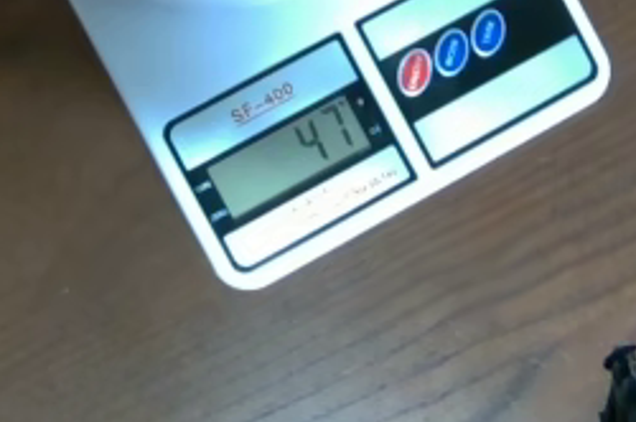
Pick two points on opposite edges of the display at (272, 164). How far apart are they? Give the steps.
True size: about 5.1 cm
Edge pixels: (220, 191), (358, 121)
Size in the image = sqrt((358 - 220)^2 + (191 - 121)^2) = 155 px
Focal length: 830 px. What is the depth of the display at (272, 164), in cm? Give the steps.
Depth = focal length * true size / size in the image = 830 * 5.1 / 155 = 27.3 cm
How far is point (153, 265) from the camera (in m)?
0.283
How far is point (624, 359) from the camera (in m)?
0.254
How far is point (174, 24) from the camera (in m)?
0.273
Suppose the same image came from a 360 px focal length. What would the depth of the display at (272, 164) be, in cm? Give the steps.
Depth = focal length * true size / size in the image = 360 * 5.1 / 155 = 11.8 cm
